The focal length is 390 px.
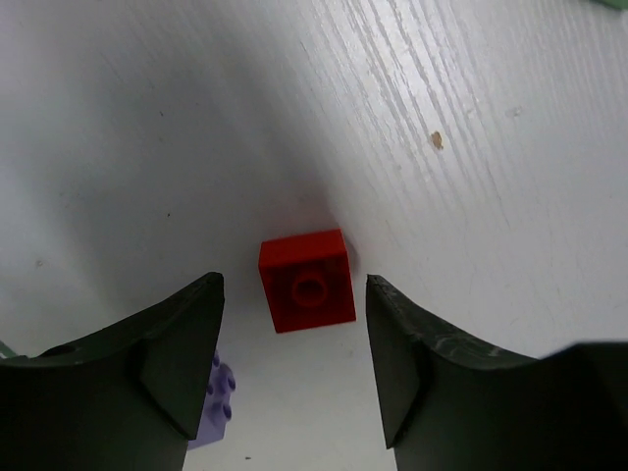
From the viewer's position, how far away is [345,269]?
13.9 centimetres

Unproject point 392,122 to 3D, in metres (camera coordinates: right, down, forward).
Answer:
(0.031, -0.042, 0.137)

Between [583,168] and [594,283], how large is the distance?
0.058 metres

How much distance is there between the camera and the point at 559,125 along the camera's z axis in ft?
0.460

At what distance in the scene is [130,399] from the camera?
72mm

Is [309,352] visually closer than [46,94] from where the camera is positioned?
No

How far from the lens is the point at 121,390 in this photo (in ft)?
0.226

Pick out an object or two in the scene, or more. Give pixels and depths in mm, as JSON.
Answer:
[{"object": "lavender lego", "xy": [220, 404], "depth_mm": 166}, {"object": "red lego", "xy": [307, 281], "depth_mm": 143}]

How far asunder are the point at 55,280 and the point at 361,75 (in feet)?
0.484

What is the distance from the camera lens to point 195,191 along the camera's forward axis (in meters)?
0.146

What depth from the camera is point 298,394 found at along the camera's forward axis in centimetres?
19.6

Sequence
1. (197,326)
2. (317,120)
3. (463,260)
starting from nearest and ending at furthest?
(197,326) → (317,120) → (463,260)

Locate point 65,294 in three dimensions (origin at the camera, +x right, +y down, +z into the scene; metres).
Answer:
(-0.104, 0.024, 0.164)

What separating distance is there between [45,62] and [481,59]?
0.145m

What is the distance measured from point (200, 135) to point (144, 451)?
0.099m

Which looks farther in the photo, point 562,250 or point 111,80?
point 562,250

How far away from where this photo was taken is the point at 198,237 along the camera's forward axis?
6.09 inches

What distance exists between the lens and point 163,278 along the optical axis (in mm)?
162
